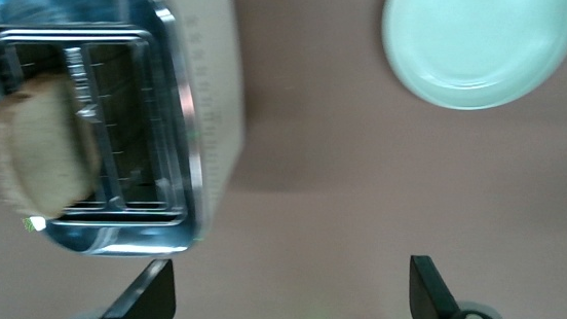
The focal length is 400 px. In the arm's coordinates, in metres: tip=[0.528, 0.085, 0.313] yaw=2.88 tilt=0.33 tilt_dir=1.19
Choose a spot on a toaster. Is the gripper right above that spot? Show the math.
Toaster: at (137, 26)
Going straight down, the gripper lands at: (320, 55)
Offset right in the image ≈ -0.117 m
Offset up in the image ≈ 0.072 m
Image right, in the arm's axes = (cos(yaw), sin(yaw)) = (cos(2.88), sin(2.88)) = (-0.966, 0.259)
Image up, in the arm's axes = (-sin(yaw), cos(yaw)) = (-0.259, -0.966)
Move = offset right × image right + offset up × image up = -0.117 × (-0.966, 0.259) + 0.072 × (-0.259, -0.966) = (0.094, -0.100) m
Goal = tip + move = (0.528, 0.085) + (0.094, -0.100) = (0.622, -0.015) m
Length of the move = √(0.094² + (-0.100)²) = 0.137 m
Lined up (within 0.02 m)? 0.137 ≥ 0.02, so no
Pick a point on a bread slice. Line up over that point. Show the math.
Bread slice: at (43, 152)
Going straight down, the gripper lands at: (320, 55)
Offset right in the image ≈ -0.195 m
Offset up in the image ≈ -0.014 m
Image right, in the arm's axes = (cos(yaw), sin(yaw)) = (cos(2.88), sin(2.88)) = (-0.966, 0.259)
Image up, in the arm's axes = (-sin(yaw), cos(yaw)) = (-0.259, -0.966)
Move = offset right × image right + offset up × image up = -0.195 × (-0.966, 0.259) + (-0.014) × (-0.259, -0.966) = (0.192, -0.037) m
Goal = tip + move = (0.528, 0.085) + (0.192, -0.037) = (0.720, 0.048) m
Length of the move = √(0.192² + (-0.037)²) = 0.196 m
Already lined up (within 0.02 m)? 0.196 ≥ 0.02, so no
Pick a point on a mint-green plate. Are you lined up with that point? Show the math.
Mint-green plate: at (484, 5)
Going straight down, the gripper lands at: (320, 55)
Offset right in the image ≈ 0.178 m
Offset up in the image ≈ 0.056 m
Image right, in the arm's axes = (cos(yaw), sin(yaw)) = (cos(2.88), sin(2.88)) = (-0.966, 0.259)
Image up, in the arm's axes = (-sin(yaw), cos(yaw)) = (-0.259, -0.966)
Move = offset right × image right + offset up × image up = 0.178 × (-0.966, 0.259) + 0.056 × (-0.259, -0.966) = (-0.186, -0.008) m
Goal = tip + move = (0.528, 0.085) + (-0.186, -0.008) = (0.342, 0.077) m
Length of the move = √((-0.186)² + (-0.008)²) = 0.186 m
Lined up (within 0.02 m)? 0.186 ≥ 0.02, so no
